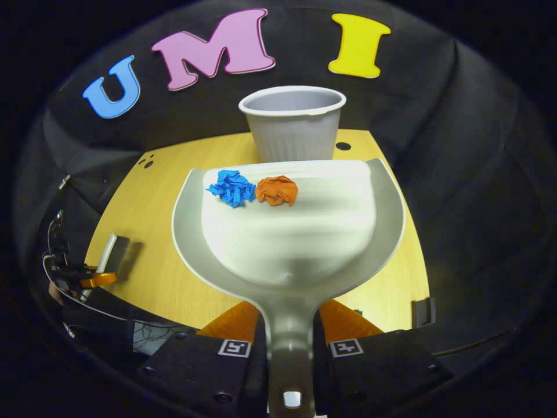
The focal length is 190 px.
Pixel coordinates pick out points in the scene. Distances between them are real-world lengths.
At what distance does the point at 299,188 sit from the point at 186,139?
1.850 ft

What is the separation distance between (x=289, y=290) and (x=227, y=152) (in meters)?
0.454

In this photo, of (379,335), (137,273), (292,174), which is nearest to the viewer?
(379,335)

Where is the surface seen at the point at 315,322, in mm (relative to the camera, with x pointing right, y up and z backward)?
(21, -78, -91)

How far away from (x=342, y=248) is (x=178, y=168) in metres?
0.507

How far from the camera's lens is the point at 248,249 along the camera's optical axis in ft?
0.528

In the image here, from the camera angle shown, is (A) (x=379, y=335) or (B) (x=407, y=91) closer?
(A) (x=379, y=335)

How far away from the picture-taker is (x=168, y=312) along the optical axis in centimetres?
23.4

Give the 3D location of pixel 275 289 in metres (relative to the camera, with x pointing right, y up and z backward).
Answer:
(-0.003, -0.072, -0.134)

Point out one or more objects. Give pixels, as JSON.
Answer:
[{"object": "bin", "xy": [292, 123]}]

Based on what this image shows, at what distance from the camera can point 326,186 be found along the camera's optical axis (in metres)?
0.179

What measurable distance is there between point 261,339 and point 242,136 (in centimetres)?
56.5

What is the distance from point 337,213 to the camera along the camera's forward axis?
0.166 metres

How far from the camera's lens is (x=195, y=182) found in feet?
0.593

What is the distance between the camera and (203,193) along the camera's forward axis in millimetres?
188

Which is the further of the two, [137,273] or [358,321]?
[137,273]

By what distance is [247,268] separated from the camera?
15.1 cm

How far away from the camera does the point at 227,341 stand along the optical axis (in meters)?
0.067
